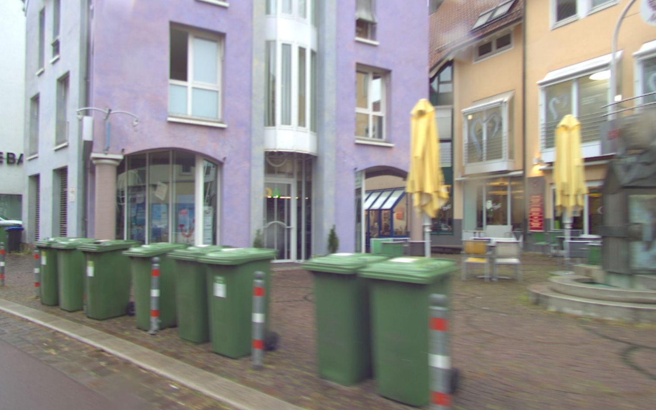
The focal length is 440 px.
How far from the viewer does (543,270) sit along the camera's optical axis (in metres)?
11.1

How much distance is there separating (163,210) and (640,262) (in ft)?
32.3

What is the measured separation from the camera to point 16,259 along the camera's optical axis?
13795 millimetres

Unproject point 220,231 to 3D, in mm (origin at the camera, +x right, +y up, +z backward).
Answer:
(-2599, -611, -10494)

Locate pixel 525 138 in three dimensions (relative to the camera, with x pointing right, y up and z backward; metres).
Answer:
(7.38, 2.41, -16.64)

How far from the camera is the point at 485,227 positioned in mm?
19282

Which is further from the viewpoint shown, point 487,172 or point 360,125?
point 487,172

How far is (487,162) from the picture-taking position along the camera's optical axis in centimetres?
1853

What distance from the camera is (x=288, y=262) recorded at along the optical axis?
12410mm

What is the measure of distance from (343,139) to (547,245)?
7.70m

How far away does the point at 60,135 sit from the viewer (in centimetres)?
1396

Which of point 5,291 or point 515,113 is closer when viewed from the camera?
point 5,291

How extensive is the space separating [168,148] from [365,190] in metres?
5.63

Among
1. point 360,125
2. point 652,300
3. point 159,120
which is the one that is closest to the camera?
point 652,300

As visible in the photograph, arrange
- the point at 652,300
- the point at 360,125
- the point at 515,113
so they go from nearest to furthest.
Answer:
the point at 652,300 → the point at 360,125 → the point at 515,113

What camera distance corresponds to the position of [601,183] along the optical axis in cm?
658

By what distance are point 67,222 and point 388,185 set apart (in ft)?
48.5

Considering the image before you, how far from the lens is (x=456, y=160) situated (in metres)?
20.6

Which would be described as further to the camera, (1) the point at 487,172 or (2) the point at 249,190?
(1) the point at 487,172

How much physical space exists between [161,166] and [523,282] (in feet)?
36.4

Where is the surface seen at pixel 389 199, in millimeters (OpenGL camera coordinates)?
(3101, 241, -22129)

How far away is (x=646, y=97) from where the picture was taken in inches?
512

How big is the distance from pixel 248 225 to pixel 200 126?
2549 mm
